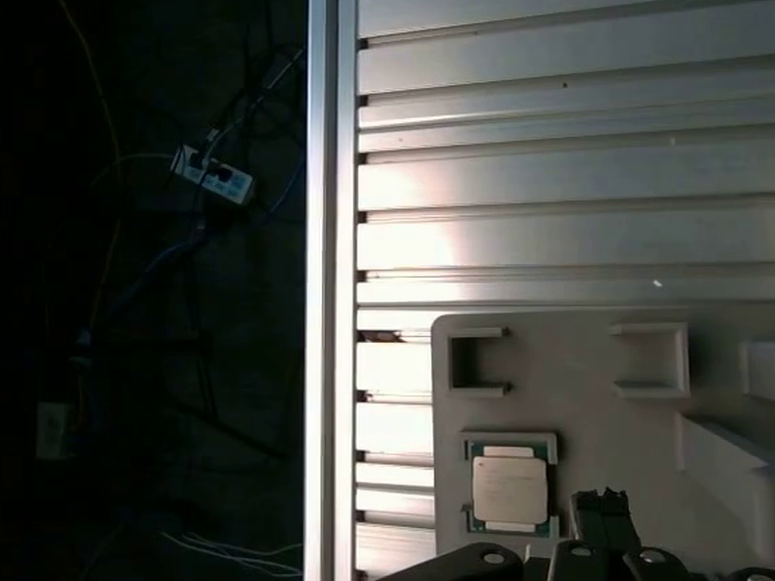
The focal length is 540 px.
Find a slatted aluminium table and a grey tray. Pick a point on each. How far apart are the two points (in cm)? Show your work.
Slatted aluminium table: at (589, 115), depth ≈ 32.1 cm
Grey tray: at (629, 347), depth ≈ 30.1 cm
Difference in the image plane ≈ 13.9 cm
Depth difference = 32.1 - 30.1 = 2.0 cm
Straight-line distance = sqrt(difference in the image plane^2 + depth difference^2) = sqrt(13.9^2 + 2.0^2) = 14.0 cm
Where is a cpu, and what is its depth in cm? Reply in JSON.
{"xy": [507, 489], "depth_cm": 30.6}
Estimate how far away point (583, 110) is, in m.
0.322
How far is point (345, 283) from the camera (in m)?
0.356
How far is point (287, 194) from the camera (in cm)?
131.8
